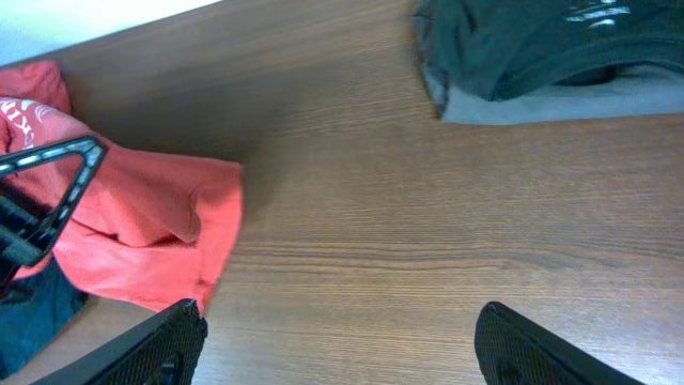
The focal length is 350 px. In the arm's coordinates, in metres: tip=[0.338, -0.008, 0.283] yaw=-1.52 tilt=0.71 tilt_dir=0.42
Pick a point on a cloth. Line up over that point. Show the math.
Cloth: pixel (507, 47)
Spot straight below the gripper: (422, 285)
Offset right in the picture ≈ 0.092 m
Offset up in the picture ≈ 0.215 m
Picture right, in the arm's axes = (cos(yaw), sin(yaw)) = (cos(-1.52), sin(-1.52)) = (0.051, -0.999)
Picture up, in the arm's axes = (-sin(yaw), cos(yaw)) = (0.999, 0.051)
Move = offset right · picture right + offset up · picture up = 0.092 · (0.051, -0.999) + 0.215 · (0.999, 0.051) = (0.219, -0.081) m
Target = tip + move = (0.338, -0.008) + (0.219, -0.081) = (0.557, -0.089) m
Length of the move = √(0.219² + (-0.081)²) = 0.233 m
Lined up before moving (within 0.02 m)? 0.233 ≥ 0.02, so no
